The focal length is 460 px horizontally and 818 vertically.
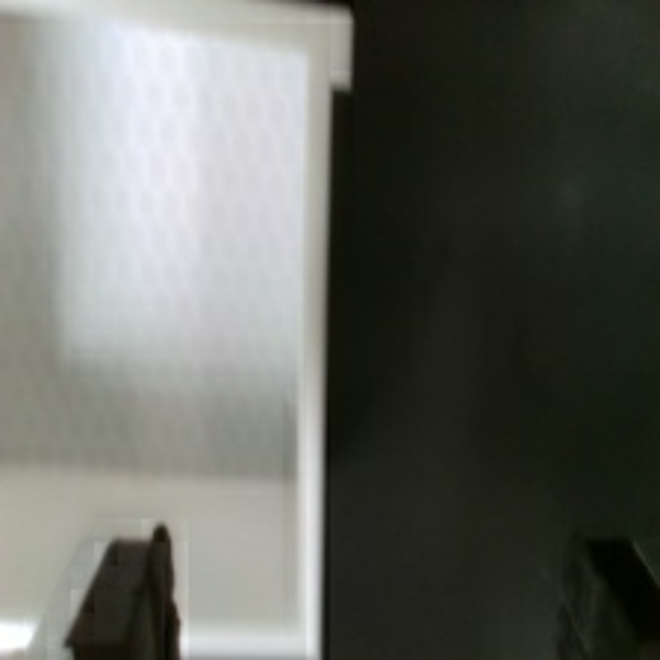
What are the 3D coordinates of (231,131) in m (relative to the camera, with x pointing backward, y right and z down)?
(-0.134, -0.030, -0.031)

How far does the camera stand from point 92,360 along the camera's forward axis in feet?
0.468

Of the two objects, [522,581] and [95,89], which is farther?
[522,581]

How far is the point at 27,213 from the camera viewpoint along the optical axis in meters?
0.134

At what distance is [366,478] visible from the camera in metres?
0.156

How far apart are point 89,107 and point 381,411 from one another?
0.328ft

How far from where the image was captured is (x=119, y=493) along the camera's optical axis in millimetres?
150

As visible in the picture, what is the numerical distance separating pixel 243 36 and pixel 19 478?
0.105 m

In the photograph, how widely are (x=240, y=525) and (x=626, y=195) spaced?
13.5cm

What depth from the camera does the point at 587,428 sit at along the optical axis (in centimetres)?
15.8

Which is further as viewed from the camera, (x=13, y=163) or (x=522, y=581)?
(x=522, y=581)

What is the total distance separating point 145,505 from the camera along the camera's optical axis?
0.151m

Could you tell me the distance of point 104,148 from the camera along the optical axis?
0.132 m

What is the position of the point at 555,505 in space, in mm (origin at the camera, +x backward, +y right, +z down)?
(-163, 77, 35)

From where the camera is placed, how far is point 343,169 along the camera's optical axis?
5.43 inches

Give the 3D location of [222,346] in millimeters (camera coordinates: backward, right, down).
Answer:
(-145, -35, 4)

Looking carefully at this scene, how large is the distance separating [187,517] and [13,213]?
0.072m

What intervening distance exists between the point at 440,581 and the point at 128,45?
0.138 meters

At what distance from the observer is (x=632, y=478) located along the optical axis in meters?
0.163

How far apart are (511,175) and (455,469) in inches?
2.25
